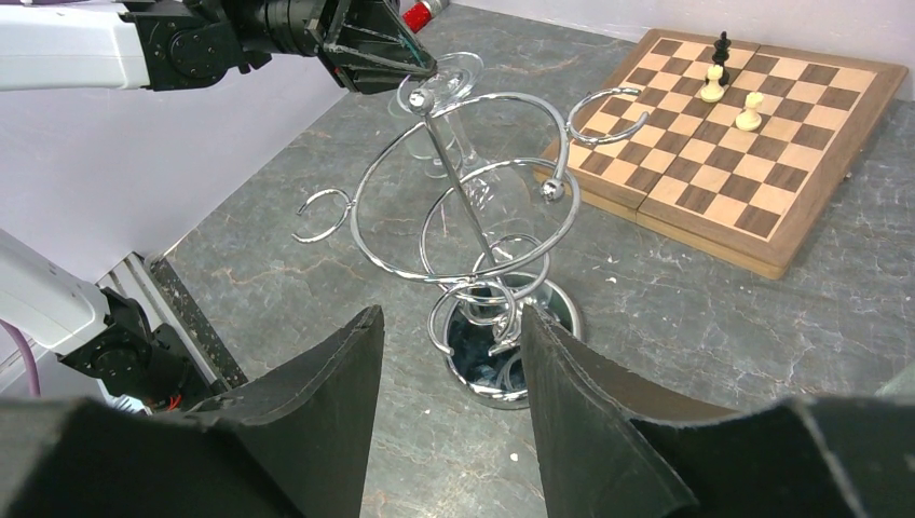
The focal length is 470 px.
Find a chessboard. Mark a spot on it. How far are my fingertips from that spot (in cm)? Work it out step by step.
Where the fingertips would meet: at (451, 314), depth ≈ 14.9 cm
Chessboard: at (728, 188), depth ≈ 47.3 cm
Ahead = object depth − fingertip depth = 47.3 − 14.9 = 32.4 cm
Right of the fingertips ≈ 28.1 cm
Down from the fingertips ≈ -9.1 cm
Total distance = √(ahead² + right² + down²) = √(32.4² + 28.1² + (-9.1)²) = 43.8 cm
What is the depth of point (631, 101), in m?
0.580
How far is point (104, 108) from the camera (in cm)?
66.4
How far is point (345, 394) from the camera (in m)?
0.097
